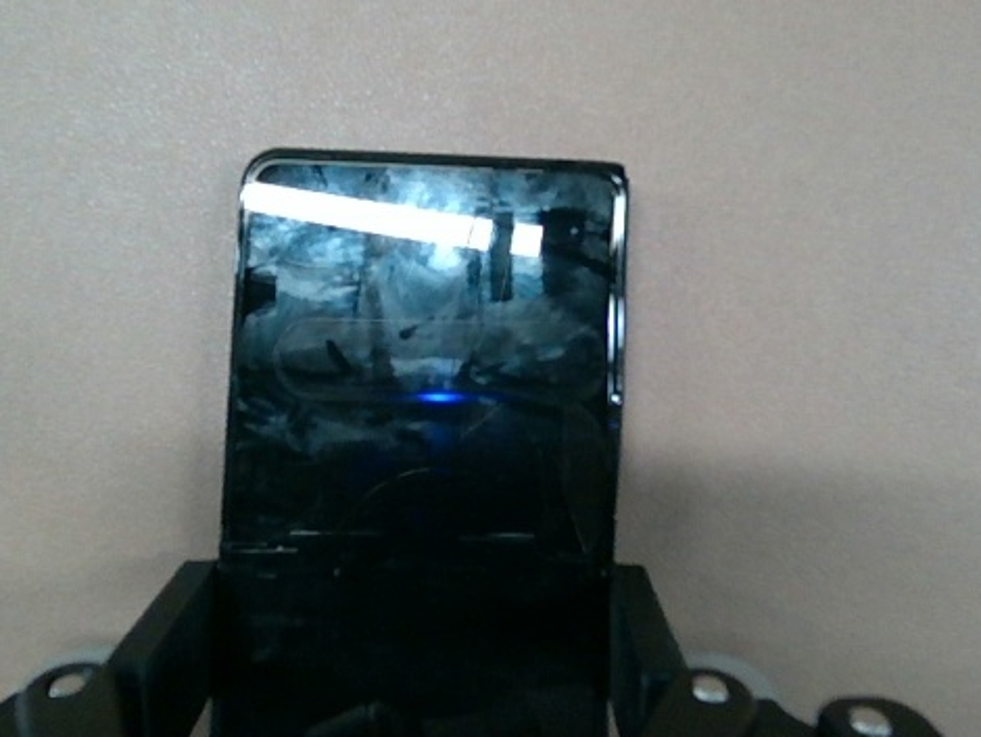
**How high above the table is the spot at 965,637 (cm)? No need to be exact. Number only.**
0

